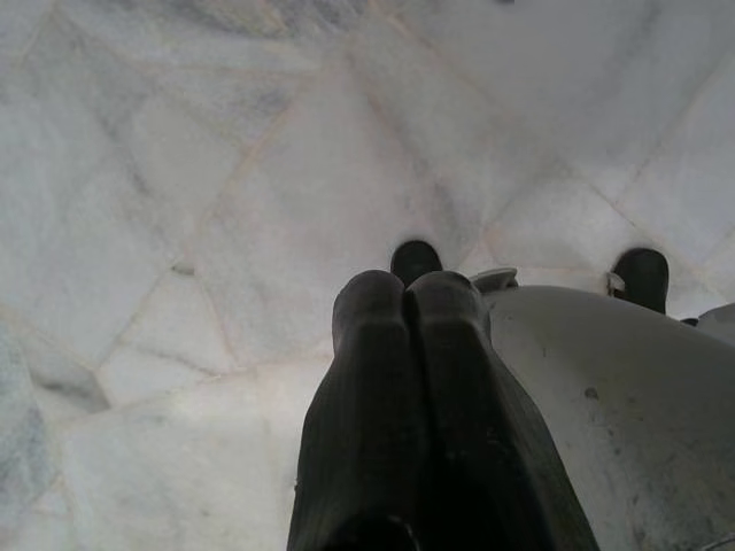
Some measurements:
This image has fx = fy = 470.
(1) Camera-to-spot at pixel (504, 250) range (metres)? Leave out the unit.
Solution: 0.592
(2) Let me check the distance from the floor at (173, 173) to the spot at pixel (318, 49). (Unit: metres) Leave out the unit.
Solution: 0.244
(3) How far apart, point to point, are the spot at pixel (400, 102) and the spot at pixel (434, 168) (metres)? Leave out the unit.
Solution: 0.091
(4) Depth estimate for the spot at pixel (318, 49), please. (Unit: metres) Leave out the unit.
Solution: 0.570
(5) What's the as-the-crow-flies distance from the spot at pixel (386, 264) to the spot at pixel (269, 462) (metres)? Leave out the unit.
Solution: 0.323
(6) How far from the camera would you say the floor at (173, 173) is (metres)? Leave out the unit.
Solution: 0.601
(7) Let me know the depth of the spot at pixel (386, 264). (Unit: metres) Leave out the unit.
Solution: 0.601
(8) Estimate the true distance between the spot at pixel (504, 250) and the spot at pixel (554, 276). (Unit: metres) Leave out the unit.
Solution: 0.072
